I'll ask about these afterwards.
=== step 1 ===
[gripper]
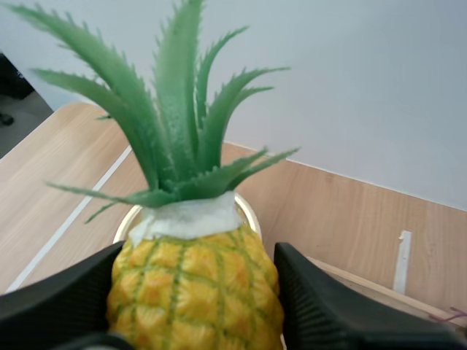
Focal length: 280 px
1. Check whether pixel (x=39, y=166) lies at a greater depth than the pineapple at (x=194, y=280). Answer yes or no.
yes
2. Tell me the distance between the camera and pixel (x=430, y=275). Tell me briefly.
Pixel (x=430, y=275) sits 13.1 inches from the camera.
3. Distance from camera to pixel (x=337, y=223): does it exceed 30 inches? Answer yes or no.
no
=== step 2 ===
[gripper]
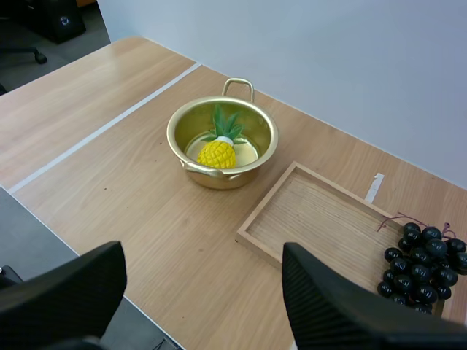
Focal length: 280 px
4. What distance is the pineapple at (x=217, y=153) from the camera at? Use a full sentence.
Judging by eye, the pineapple at (x=217, y=153) is 16.4 inches from the camera.
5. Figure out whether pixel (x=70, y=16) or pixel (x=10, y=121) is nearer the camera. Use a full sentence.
Out of pixel (x=10, y=121) and pixel (x=70, y=16), closest to the camera is pixel (x=10, y=121).
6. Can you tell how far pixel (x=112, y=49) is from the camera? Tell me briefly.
The z-distance from the camera to pixel (x=112, y=49) is 26.2 inches.
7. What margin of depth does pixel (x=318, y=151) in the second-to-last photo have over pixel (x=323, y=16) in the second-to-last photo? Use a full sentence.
From the camera, pixel (x=318, y=151) in the second-to-last photo is more distant than pixel (x=323, y=16) in the second-to-last photo by 5.8 inches.
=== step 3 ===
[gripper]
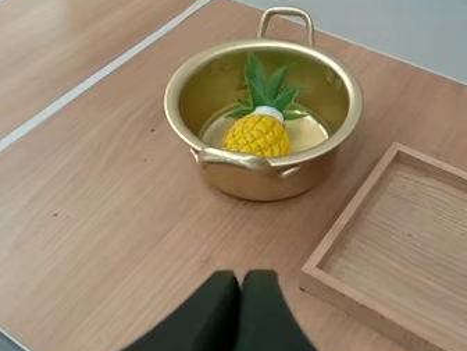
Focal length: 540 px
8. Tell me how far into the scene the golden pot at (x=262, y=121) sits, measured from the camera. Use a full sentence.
The z-distance from the camera to the golden pot at (x=262, y=121) is 18.0 inches.
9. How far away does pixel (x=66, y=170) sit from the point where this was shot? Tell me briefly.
The image puts pixel (x=66, y=170) at a depth of 19.9 inches.
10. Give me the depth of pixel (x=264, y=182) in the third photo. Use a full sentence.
Pixel (x=264, y=182) in the third photo appears at a camera distance of 16.8 inches.
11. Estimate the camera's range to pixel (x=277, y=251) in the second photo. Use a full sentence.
The image puts pixel (x=277, y=251) in the second photo at a depth of 14.9 inches.
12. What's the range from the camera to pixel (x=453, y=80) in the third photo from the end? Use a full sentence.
The z-distance from the camera to pixel (x=453, y=80) in the third photo from the end is 10.1 inches.
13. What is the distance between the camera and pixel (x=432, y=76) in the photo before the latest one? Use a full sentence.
Measured from the camera, pixel (x=432, y=76) in the photo before the latest one is 15.7 inches away.
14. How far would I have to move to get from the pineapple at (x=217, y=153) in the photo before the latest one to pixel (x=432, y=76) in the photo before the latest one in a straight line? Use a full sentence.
The 3D distance between the pineapple at (x=217, y=153) in the photo before the latest one and pixel (x=432, y=76) in the photo before the latest one comes to 12.8 inches.
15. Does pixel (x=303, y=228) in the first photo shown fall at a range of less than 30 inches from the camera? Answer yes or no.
yes
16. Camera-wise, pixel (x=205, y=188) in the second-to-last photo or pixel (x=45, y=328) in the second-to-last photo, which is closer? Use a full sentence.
Pixel (x=205, y=188) in the second-to-last photo and pixel (x=45, y=328) in the second-to-last photo differ in depth, and the closer of them is pixel (x=45, y=328) in the second-to-last photo.
